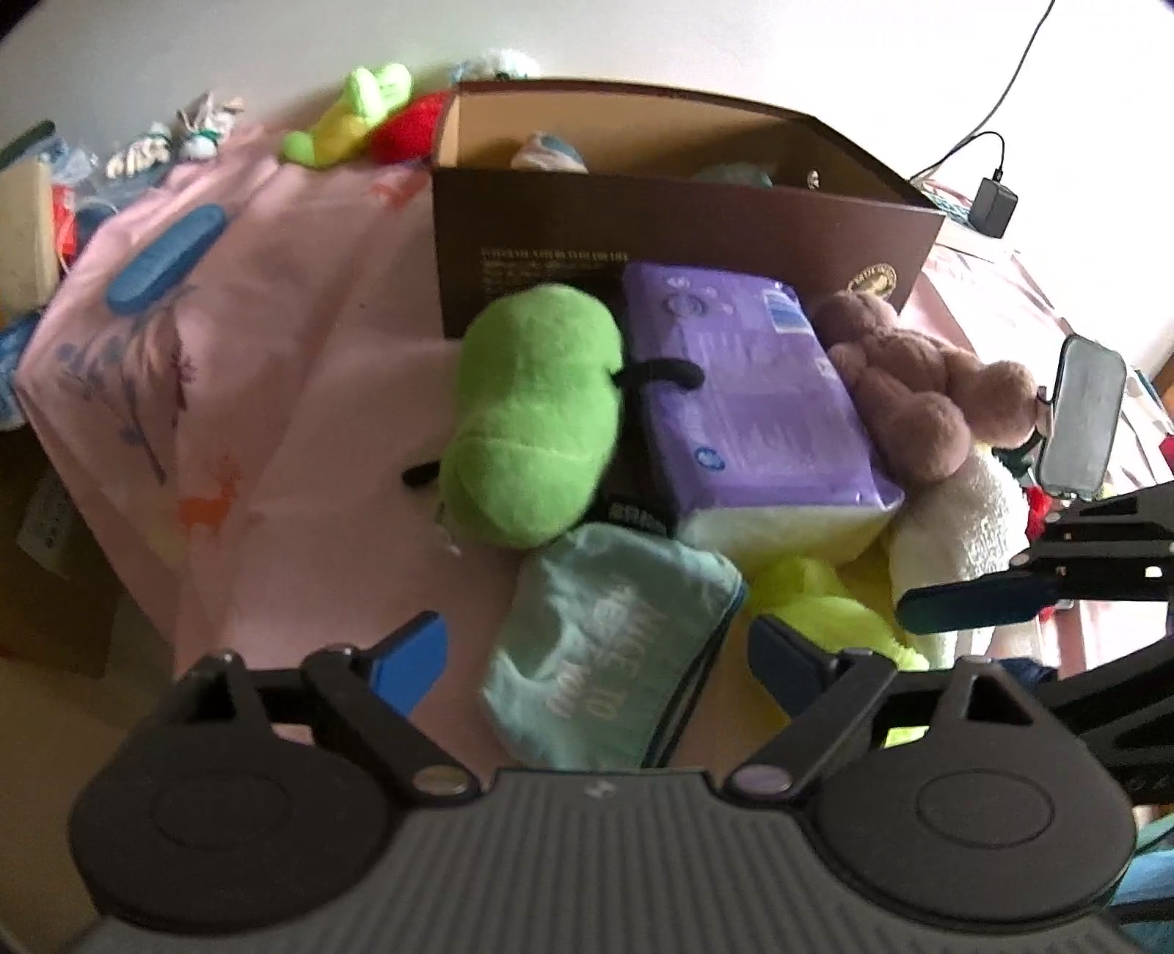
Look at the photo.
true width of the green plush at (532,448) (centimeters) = 6.3
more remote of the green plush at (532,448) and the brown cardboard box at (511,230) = brown cardboard box
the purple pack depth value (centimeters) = 19.7
